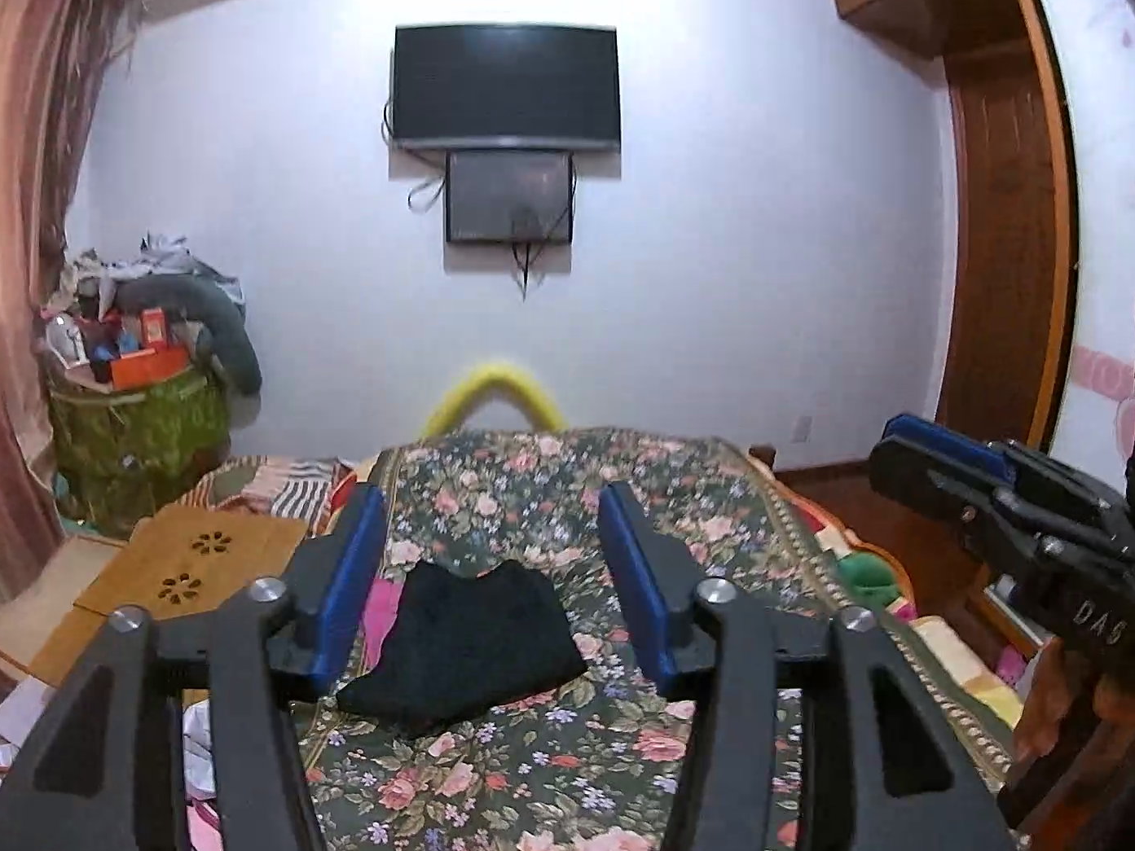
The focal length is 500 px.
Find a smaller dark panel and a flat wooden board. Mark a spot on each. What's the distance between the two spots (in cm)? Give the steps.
Smaller dark panel: pixel (508, 196), depth: about 148.4 cm
Flat wooden board: pixel (205, 567), depth: about 68.2 cm
Difference across the image: about 100.5 cm
Depth difference = 148.4 - 68.2 = 80.2 cm
Distance = sqrt(difference across the image^2 + depth difference^2) = sqrt(100.5^2 + 80.2^2) = 128.6 cm
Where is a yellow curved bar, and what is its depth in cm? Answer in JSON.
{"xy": [496, 376], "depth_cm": 168.5}
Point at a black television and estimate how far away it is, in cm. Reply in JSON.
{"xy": [505, 86], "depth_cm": 138.9}
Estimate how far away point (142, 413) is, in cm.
123.3
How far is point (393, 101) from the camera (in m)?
1.401
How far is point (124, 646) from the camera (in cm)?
5.8
